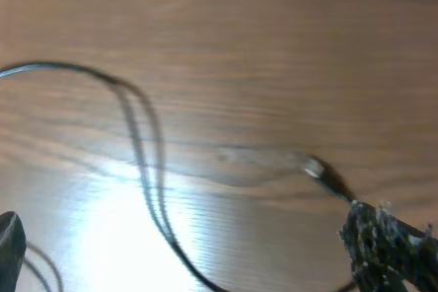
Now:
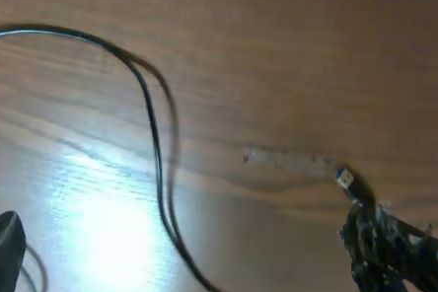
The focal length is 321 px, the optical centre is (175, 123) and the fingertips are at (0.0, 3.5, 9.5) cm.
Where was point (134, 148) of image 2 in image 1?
[125, 158]
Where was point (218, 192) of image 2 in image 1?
[203, 191]
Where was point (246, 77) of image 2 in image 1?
[212, 86]
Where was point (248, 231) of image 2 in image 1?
[234, 224]
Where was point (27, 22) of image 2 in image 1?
[28, 61]
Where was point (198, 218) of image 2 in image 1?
[188, 216]
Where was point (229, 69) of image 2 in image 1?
[197, 82]
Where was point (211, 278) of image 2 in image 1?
[206, 273]
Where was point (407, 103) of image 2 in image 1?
[360, 94]
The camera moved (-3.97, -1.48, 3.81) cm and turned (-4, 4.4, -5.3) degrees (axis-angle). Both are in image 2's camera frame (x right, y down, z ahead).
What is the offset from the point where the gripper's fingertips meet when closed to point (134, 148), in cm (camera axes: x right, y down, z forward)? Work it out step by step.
Match in image 1: (125, 158)
Lens distortion: small
With the camera's turn undone = (125, 158) rotated by (4, -4.4, 5.3) degrees = (98, 130)
Shift in x = 98 - 134 = -36 px
Pixels from centre = 98 - 175 = -77 px
Depth = (focal length * move right - pixels from centre * move ahead) / shift = (321 * (-3.97) - (-77) * 3.81) / (-36) = (-1274.37 - (-293.37)) / (-36) = -981 / (-36) = 27.2 cm
Right of the camera = (x - centre x) * depth / focal length = (134 - 175) * 27.2 / 321 = -3.5 cm
Down from the camera = (y - centre y) * depth / focal length = (148 - 123) * 27.2 / 321 = 2.1 cm
From the fingertips = (right, down, depth) - fingertips = (-3.5, 2.1, 27.2) - (0.0, 3.5, 9.5) = (-3.5, -1.4, 17.7) cm
Is that point where the fingertips would close? no
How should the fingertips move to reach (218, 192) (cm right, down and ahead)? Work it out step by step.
Match in image 1: (203, 191)
Lens distortion: small
With the camera's turn undone = (203, 191) rotated by (4, -4.4, 5.3) degrees = (173, 169)
Shift in x = 173 - 218 = -45 px
Pixels from centre = 173 - 175 = -2 px
Depth = (focal length * move right - pixels from centre * move ahead) / shift = (321 * (-3.97) - (-2) * 3.81) / (-45) = (-1274.37 - (-7.62)) / (-45) = -1266.75 / (-45) = 28.1 cm
Right of the camera = (x - centre x) * depth / focal length = (218 - 175) * 28.1 / 321 = 3.8 cm
Down from the camera = (y - centre y) * depth / focal length = (192 - 123) * 28.1 / 321 = 6.0 cm
From the fingertips = (right, down, depth) - fingertips = (3.8, 6.0, 28.1) - (0.0, 3.5, 9.5) = (3.8, 2.5, 18.6) cm
Is that point where the fingertips would close? no
